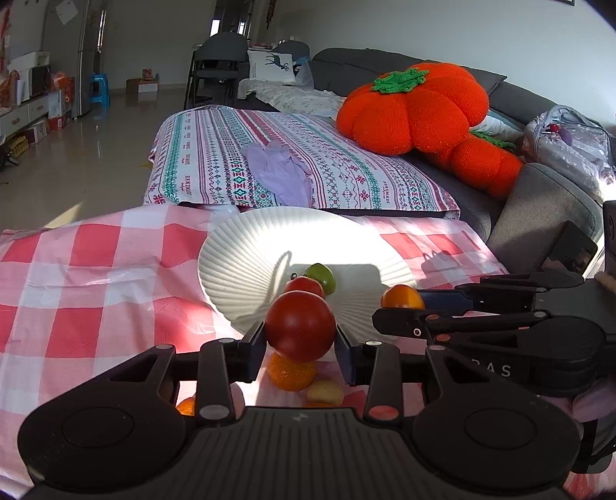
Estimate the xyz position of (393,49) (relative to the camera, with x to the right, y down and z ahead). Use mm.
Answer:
(628, -1448, 1457)

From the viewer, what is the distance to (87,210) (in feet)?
3.246

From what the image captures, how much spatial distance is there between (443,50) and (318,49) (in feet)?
5.098

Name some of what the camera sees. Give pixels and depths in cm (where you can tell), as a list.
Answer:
- small red fruit [303,285]
- green fruit [321,276]
- patterned cushion [359,176]: 44.1 cm
- big orange pumpkin pillow [414,107]: 47.1 cm
- grey sofa [539,200]: 35.3 cm
- lilac cloth [278,169]: 37.9 cm

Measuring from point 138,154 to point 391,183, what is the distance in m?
1.679

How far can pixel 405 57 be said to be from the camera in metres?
1.301

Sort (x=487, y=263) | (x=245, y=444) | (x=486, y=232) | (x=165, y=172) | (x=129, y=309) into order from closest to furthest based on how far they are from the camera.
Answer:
(x=245, y=444) < (x=129, y=309) < (x=165, y=172) < (x=487, y=263) < (x=486, y=232)

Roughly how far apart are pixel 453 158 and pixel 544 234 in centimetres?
28.2

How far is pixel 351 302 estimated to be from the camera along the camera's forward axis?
0.932 feet

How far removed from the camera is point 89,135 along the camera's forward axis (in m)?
1.711

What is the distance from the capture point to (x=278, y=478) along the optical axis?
1.62 inches

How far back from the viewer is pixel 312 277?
282 mm

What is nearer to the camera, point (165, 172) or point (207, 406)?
point (207, 406)

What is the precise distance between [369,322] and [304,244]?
0.404 feet

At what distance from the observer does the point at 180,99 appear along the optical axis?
2.986m

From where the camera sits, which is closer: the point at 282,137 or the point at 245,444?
the point at 245,444

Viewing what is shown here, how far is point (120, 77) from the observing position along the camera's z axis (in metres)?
3.047

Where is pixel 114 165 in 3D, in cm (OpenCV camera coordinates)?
(-108.9, -58.1, 136.2)
